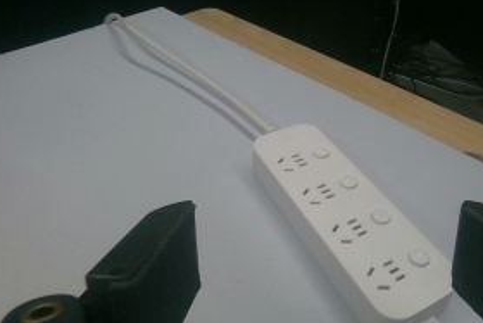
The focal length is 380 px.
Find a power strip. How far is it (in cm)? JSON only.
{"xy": [382, 263], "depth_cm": 25.1}
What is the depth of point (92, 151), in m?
0.367
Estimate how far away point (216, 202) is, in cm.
32.4
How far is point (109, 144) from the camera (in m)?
0.374
